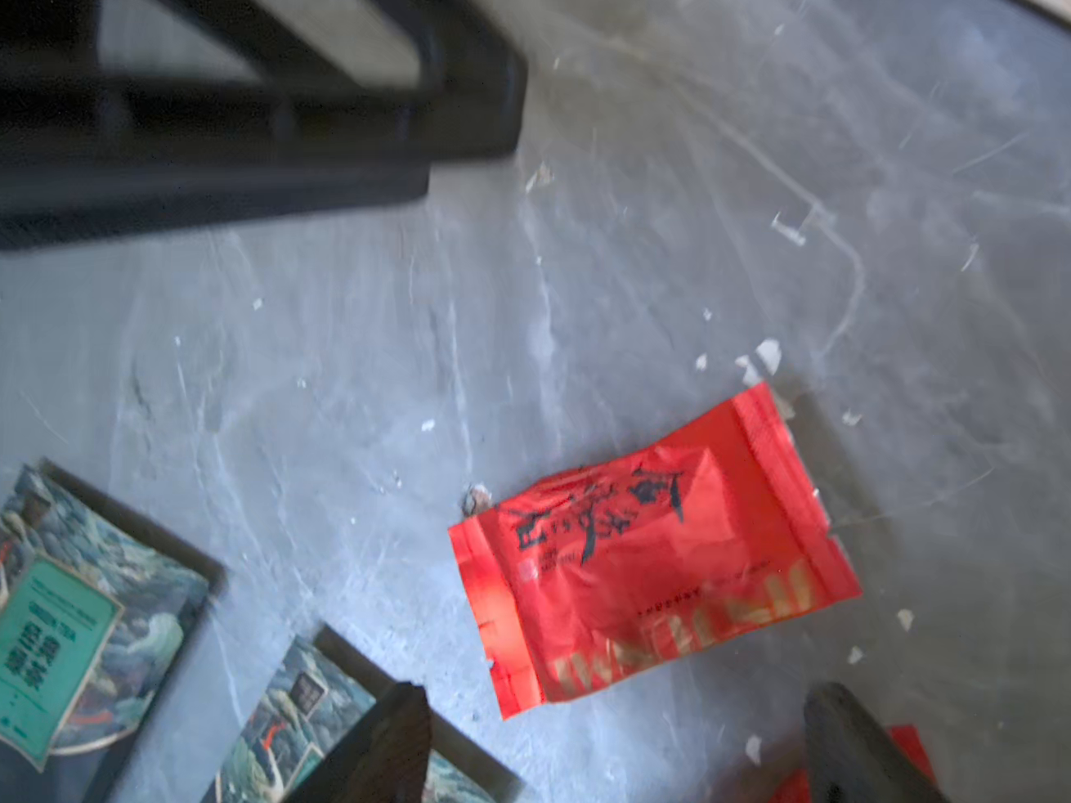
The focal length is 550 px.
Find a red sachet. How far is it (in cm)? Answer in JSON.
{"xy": [675, 547], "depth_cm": 14.7}
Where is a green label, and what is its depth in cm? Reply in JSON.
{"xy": [60, 615], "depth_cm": 17.3}
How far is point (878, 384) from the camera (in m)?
0.175
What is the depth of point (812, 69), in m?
0.194
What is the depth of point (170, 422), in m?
0.187
